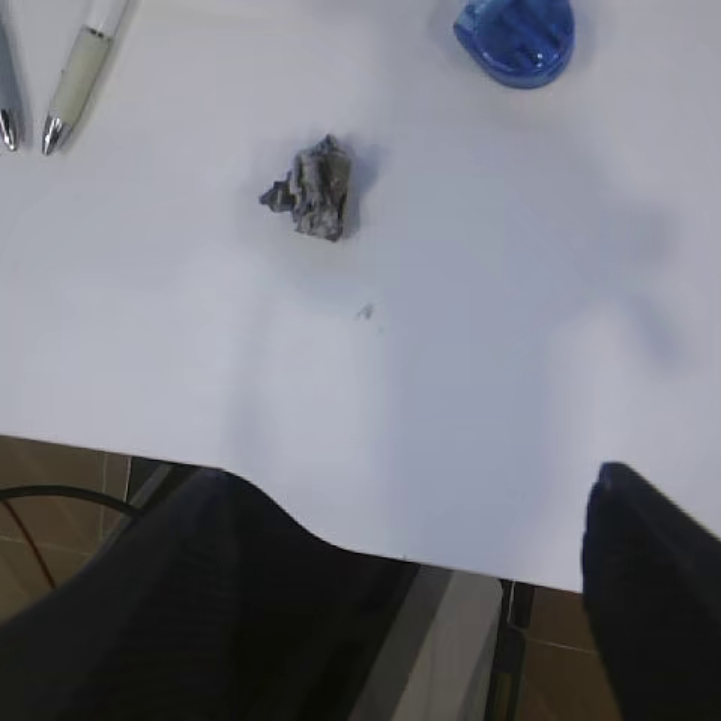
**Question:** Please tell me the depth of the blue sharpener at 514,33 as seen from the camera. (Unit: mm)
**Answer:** It's about 262 mm away.

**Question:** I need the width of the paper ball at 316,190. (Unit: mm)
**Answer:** I'd put it at 36 mm.

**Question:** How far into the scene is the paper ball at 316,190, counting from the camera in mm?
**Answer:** That's 274 mm.

